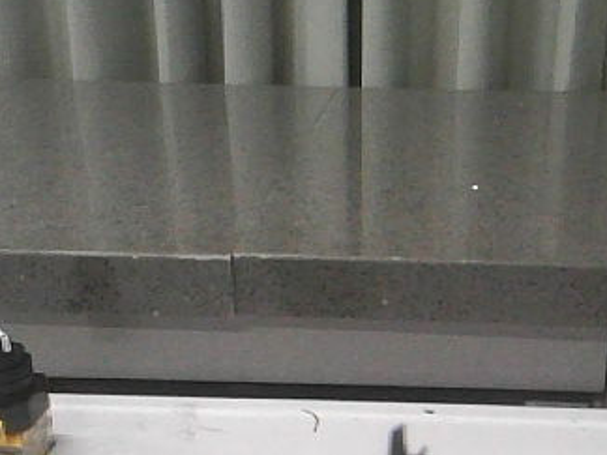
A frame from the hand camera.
> For the spot at pixel x=85, y=328 and the spot at pixel x=585, y=88, which is farther from the camera? Reply in plain English.
Of the spot at pixel x=85, y=328 and the spot at pixel x=585, y=88, the camera is farther from the spot at pixel x=585, y=88.
> If you measured straight from the spot at pixel x=85, y=328 to the spot at pixel x=338, y=216 with a ruler, what would you get? No need to be exact. Reply in plain English.
The distance of the spot at pixel x=85, y=328 from the spot at pixel x=338, y=216 is about 17 centimetres.
> Find the distance between the spot at pixel x=338, y=216 and the camera. No need to be exact. Reply in plain English.
The spot at pixel x=338, y=216 appears at a camera distance of 61 centimetres.
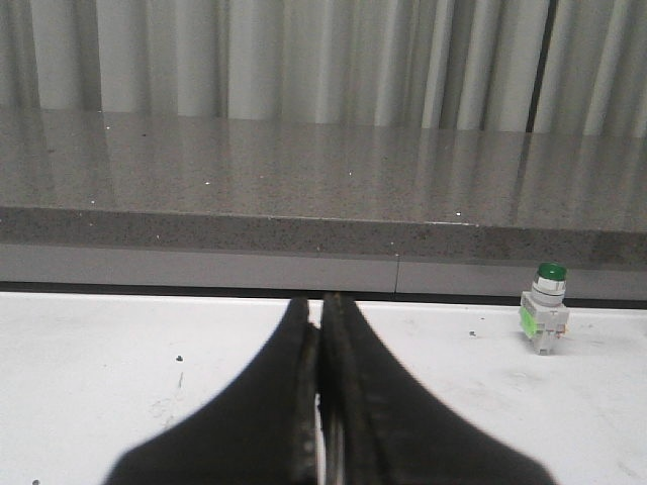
> If you measured straight from the spot at pixel x=11, y=227 to the spot at pixel x=206, y=193 with a ruler, what would you get? No need to be exact. Reply in plain English.
The distance of the spot at pixel x=11, y=227 from the spot at pixel x=206, y=193 is about 20 centimetres.
> Find the distance between the spot at pixel x=206, y=193 and the camera. No need to be exact. Reply in plain English.
The spot at pixel x=206, y=193 appears at a camera distance of 58 centimetres.
